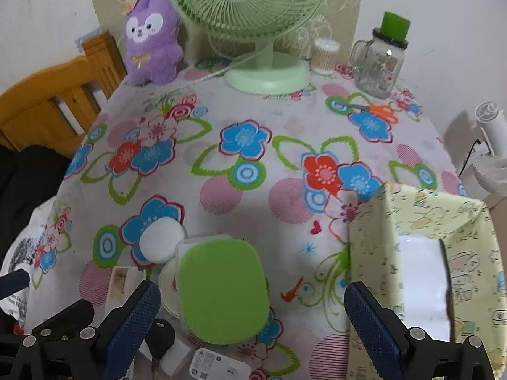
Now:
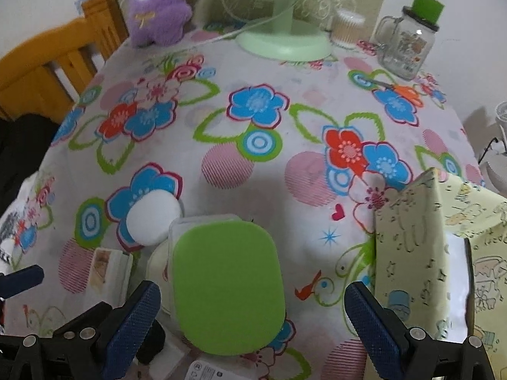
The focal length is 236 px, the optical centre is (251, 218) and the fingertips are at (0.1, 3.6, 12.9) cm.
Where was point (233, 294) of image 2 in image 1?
[227, 296]
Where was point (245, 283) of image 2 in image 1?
[236, 287]
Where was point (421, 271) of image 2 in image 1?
[379, 268]
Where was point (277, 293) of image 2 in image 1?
[262, 295]
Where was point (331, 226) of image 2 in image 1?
[310, 239]
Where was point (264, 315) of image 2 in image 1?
[252, 311]
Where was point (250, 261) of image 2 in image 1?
[239, 270]
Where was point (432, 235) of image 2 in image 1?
[384, 238]
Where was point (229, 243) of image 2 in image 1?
[223, 256]
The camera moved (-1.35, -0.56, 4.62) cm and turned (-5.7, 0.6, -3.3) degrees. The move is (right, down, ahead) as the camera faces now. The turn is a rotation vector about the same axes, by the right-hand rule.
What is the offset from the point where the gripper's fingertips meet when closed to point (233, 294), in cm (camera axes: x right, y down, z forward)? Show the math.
Same point in image 1: (227, 296)
Lens distortion: small
Corrected for the turn = (227, 296) rotated by (5.7, -0.6, 3.3) degrees = (222, 269)
Disparity in y = 269 - 294 = -25 px
Pixels from centre = 269 - 218 = 51 px
Depth = (focal length * move down - pixels from centre * move ahead) / disparity = (236 * (-0.56) - 51 * 4.62) / (-25) = (-132.16 - 235.62) / (-25) = -367.78 / (-25) = 14.7 cm
Right of the camera: about -1.2 cm
Down from the camera: about 5.0 cm
Offset = (right, down, depth) - fingertips = (-1.2, 5.0, 14.7) - (0.1, 3.6, 12.9) = (-1.3, 1.4, 1.8) cm
Between the fingers? maybe
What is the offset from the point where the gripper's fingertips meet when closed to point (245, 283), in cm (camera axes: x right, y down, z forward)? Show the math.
Same point in image 1: (236, 287)
Lens distortion: small
Corrected for the turn = (236, 287) rotated by (5.7, -0.6, 3.3) degrees = (231, 261)
Disparity in y = 261 - 283 = -22 px
Pixels from centre = 261 - 218 = 43 px
Depth = (focal length * move down - pixels from centre * move ahead) / disparity = (236 * (-0.56) - 43 * 4.62) / (-22) = (-132.16 - 198.66) / (-22) = -330.82 / (-22) = 15.0 cm
Right of the camera: about -0.4 cm
Down from the camera: about 4.3 cm
Offset = (right, down, depth) - fingertips = (-0.4, 4.3, 15.0) - (0.1, 3.6, 12.9) = (-0.5, 0.7, 2.1) cm
Between the fingers? no
